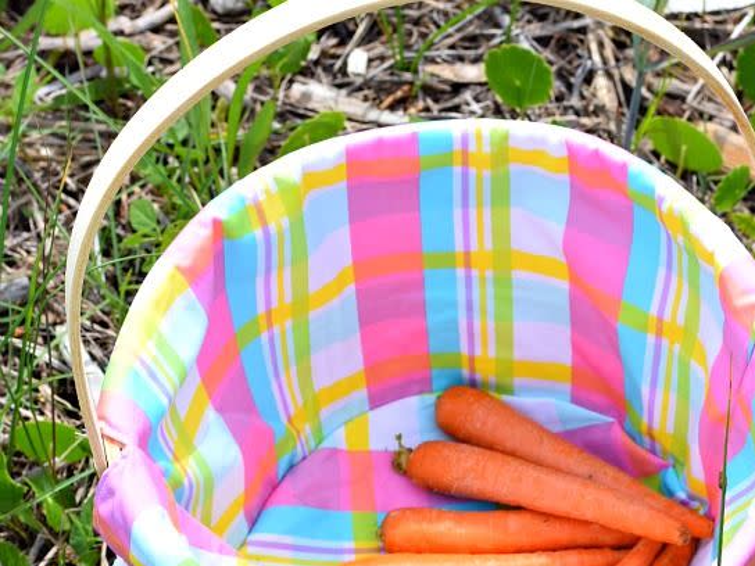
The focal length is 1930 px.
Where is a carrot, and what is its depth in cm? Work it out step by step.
Pixel: (530, 489)
Endpoints: (397, 452), (686, 530)
Size in the image = √((686 - 397)² + (530 - 452)²) = 299 px
Physical size ≈ 13.7 cm
Distance from the camera = focal length × physical size / size in the image = 1930 × 13.7 / 299 = 88.4 cm
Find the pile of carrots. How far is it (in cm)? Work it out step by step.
Pixel: (525, 534)
Endpoints: (389, 515), (708, 537)
Size in the image = √((708 - 389)² + (537 - 515)²) = 320 px
Physical size ≈ 14.4 cm
Distance from the camera = focal length × physical size / size in the image = 1930 × 14.4 / 320 = 86.8 cm
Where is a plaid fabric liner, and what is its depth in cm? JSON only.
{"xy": [368, 365], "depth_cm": 92.1}
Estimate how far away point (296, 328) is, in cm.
88.6
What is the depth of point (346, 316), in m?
0.901
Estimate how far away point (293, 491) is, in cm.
90.4
